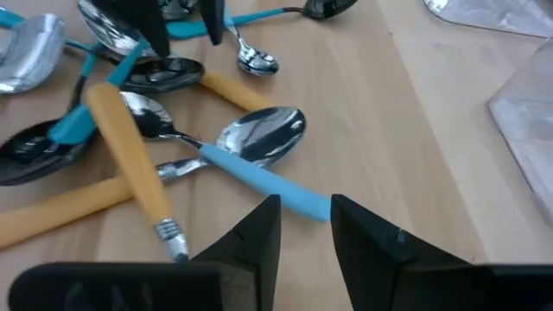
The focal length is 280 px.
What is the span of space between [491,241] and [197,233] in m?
0.19

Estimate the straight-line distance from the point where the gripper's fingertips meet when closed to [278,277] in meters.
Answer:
0.07

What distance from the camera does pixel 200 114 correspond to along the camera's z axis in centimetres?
19.9

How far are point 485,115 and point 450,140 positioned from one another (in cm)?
5.7

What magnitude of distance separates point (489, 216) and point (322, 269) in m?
0.13

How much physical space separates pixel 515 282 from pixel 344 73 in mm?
232

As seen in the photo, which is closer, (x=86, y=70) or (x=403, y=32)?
(x=86, y=70)

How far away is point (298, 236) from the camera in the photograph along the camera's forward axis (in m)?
0.17

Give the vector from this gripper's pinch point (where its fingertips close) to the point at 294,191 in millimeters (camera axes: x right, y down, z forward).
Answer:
(-1, 1, 52)

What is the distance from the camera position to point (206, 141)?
188mm

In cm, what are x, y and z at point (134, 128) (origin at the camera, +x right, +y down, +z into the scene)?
(-8.2, -1.6, 15.9)

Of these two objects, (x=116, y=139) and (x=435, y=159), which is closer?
(x=116, y=139)

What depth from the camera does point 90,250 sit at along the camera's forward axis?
0.14 metres

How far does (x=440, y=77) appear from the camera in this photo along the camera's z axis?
0.27m

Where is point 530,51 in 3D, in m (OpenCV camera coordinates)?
(0.294, -0.122, 0.323)

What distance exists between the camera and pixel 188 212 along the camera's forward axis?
0.533 ft

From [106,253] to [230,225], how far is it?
0.212 feet

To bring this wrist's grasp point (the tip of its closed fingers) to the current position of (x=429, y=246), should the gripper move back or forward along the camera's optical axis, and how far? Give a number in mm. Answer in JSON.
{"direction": "back", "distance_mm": 44}

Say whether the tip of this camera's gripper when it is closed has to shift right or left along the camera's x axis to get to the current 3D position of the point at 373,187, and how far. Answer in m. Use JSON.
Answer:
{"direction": "right", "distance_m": 0.056}

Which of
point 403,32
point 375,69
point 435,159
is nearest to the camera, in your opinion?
point 435,159

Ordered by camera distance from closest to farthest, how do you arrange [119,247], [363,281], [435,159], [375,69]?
[363,281] < [119,247] < [435,159] < [375,69]

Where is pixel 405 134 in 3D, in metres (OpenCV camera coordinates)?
(0.103, -0.018, 0.224)

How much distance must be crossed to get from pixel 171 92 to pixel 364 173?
5.91 inches

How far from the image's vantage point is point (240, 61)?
0.733 feet

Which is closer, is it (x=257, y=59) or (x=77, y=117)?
(x=77, y=117)

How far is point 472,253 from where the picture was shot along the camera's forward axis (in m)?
0.18

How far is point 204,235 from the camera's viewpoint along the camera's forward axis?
6.19 inches
